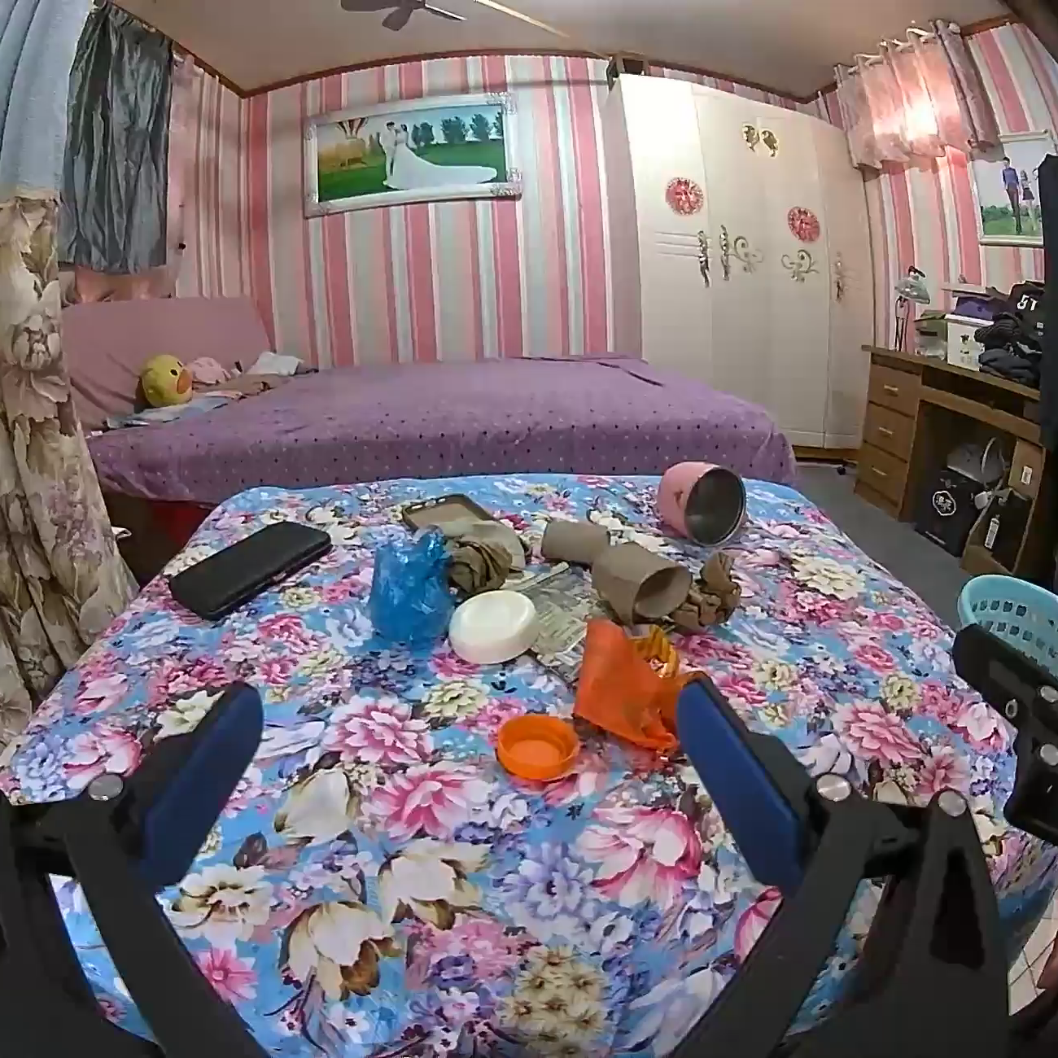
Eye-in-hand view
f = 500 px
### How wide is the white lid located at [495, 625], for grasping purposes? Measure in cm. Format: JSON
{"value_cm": 6}

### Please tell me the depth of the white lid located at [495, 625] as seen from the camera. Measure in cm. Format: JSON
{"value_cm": 32}

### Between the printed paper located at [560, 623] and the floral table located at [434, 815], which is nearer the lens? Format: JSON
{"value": "floral table"}

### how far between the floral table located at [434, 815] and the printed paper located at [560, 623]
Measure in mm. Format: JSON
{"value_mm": 168}

